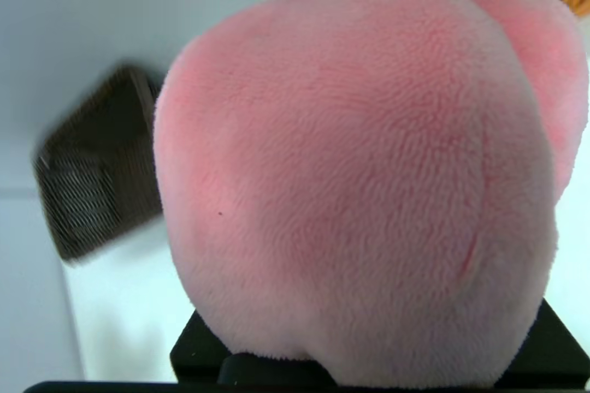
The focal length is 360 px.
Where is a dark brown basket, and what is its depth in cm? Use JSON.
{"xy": [92, 161], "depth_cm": 59.8}
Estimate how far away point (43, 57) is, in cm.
38.7
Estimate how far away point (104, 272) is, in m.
0.66
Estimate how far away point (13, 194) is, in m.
0.70
